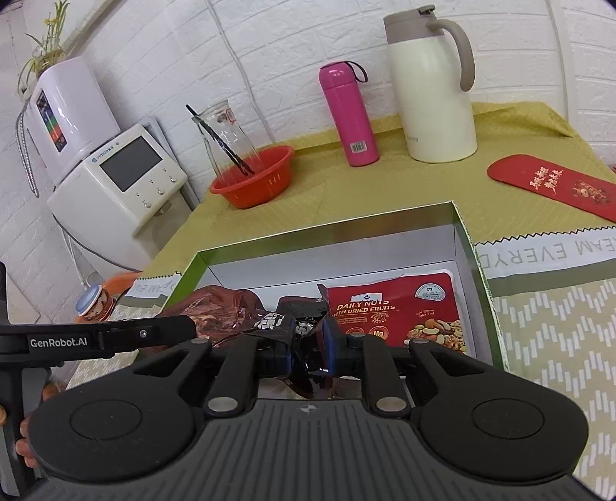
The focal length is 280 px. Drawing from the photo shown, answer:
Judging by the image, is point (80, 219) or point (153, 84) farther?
point (80, 219)

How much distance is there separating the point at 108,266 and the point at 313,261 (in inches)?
30.44

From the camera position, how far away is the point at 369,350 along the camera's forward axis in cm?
8.6

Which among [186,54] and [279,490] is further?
[186,54]

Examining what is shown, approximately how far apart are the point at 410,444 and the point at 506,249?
268 mm

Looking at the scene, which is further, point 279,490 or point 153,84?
point 153,84

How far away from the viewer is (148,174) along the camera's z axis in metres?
0.617

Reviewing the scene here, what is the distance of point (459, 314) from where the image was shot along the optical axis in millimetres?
202

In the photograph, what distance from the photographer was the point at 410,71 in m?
0.358

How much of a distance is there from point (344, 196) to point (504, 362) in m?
0.365

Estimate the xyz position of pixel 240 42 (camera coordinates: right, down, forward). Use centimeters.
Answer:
(-14.4, -43.5, 47.1)

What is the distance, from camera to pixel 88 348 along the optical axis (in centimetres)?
10.7

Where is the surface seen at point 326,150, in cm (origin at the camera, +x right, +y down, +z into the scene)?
(3.7, -21.4, 58.5)

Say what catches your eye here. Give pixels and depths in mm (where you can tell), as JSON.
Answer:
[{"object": "red nut pack", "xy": [400, 308], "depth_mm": 224}, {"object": "open box", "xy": [467, 246], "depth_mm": 188}, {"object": "dark snack bag", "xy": [293, 321]}]

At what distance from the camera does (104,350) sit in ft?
0.376

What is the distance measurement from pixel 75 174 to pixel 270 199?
19.77 inches

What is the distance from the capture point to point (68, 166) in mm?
527

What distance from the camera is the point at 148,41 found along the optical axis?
484 millimetres
